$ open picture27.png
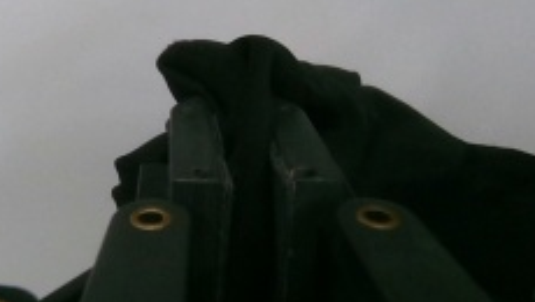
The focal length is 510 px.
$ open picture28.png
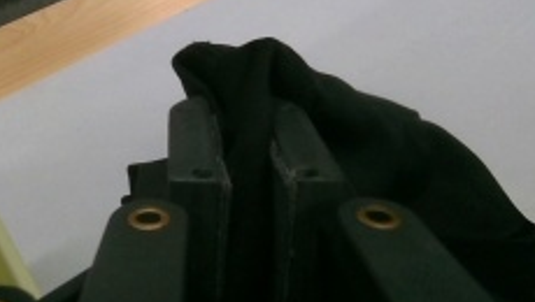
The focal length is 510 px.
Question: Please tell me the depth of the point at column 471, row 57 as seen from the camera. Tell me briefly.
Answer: Roughly 42.4 cm.

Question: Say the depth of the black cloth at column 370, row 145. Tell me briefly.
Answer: About 13.5 cm from the camera.

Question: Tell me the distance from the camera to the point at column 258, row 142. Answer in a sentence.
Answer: It's about 9.7 cm away.

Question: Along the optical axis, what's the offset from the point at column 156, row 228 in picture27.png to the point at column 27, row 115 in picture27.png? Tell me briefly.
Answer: Just about 15.1 cm.

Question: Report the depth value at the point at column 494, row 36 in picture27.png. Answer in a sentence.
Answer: It's roughly 28.9 cm from the lens.

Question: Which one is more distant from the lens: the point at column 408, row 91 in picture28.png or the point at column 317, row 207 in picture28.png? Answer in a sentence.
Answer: The point at column 408, row 91 in picture28.png is more distant.

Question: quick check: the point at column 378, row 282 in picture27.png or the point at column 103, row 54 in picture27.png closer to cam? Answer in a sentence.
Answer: The point at column 378, row 282 in picture27.png is closer to the camera.

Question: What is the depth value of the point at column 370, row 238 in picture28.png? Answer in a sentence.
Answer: Its depth is about 7.2 cm.

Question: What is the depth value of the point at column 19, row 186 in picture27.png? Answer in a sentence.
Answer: The point at column 19, row 186 in picture27.png sits about 20.4 cm away.

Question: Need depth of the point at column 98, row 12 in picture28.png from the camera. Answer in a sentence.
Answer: I'd estimate 42.7 cm.

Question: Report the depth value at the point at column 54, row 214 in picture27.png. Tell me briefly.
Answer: 20.0 cm.

